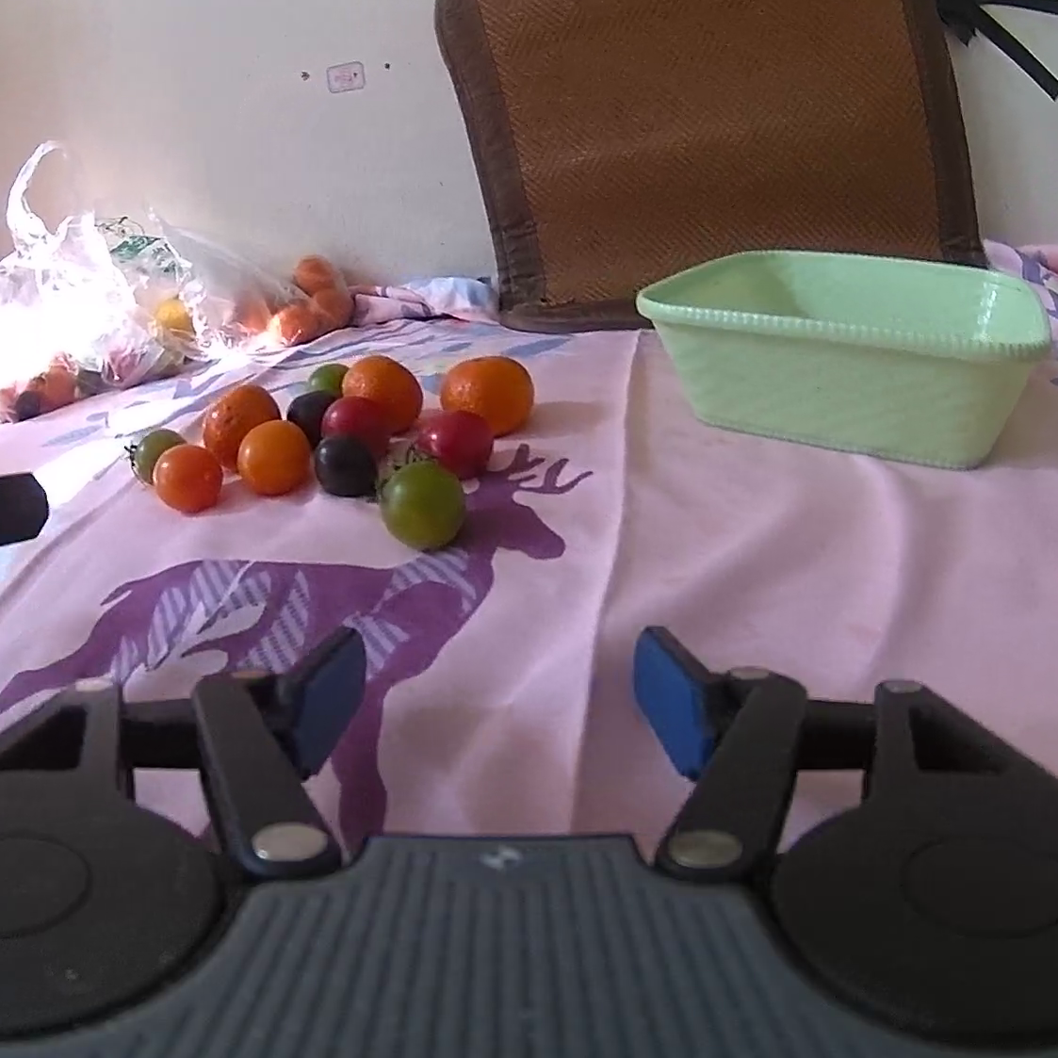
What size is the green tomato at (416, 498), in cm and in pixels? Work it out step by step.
Real size ≈ 2.9 cm
Endpoints: (392, 474), (455, 537)
Size in pixels = √((455 − 392)² + (537 − 474)²) = 89 px
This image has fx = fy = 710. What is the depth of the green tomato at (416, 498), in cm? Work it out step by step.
Distance from the camera = focal length × real size / size in pixels = 710 × 2.9 / 89 = 23.1 cm
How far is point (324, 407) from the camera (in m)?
0.311
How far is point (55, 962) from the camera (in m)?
0.036
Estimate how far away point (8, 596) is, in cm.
23.2
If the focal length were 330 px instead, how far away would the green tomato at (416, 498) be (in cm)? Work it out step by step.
Distance from the camera = focal length × real size / size in pixels = 330 × 2.9 / 89 = 10.8 cm
